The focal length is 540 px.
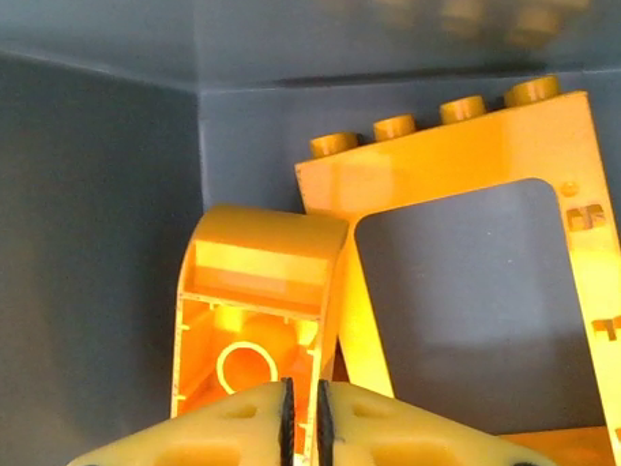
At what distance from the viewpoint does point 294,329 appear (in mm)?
112

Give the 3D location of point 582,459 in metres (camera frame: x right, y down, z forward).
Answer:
(0.066, 0.055, 0.133)

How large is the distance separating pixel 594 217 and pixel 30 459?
11.8cm

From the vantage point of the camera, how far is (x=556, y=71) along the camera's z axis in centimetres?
13.2

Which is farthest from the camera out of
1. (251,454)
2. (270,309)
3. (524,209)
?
(524,209)

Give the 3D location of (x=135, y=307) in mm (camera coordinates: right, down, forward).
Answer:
(-42, 18, 127)

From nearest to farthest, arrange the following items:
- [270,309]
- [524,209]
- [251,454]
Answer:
[251,454] < [270,309] < [524,209]

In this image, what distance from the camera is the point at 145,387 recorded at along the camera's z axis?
0.431ft

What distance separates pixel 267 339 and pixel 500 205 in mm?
72

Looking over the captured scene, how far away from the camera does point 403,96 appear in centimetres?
14.4

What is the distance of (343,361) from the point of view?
0.134 meters

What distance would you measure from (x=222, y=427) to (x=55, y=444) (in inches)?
1.88

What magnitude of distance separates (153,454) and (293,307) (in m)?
0.043

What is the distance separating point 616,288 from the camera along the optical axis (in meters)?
0.113

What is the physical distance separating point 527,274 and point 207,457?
0.101 m

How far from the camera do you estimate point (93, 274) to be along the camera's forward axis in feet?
0.365

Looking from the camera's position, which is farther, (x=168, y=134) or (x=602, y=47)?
(x=168, y=134)

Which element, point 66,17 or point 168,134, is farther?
point 168,134

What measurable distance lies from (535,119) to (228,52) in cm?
6.4

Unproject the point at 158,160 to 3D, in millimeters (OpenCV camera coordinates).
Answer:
(-39, -19, 135)

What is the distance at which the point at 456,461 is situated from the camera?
0.068 m

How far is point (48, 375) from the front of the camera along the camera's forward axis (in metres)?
0.099

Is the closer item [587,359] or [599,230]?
[599,230]
